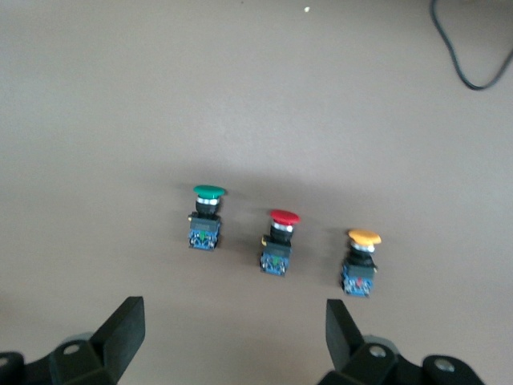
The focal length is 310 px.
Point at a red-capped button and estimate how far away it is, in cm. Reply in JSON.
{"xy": [282, 216], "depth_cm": 38.2}
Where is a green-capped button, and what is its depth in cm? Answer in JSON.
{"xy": [205, 192], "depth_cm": 37.5}
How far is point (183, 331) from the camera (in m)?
0.434
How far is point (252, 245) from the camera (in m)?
0.416
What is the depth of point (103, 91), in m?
0.396
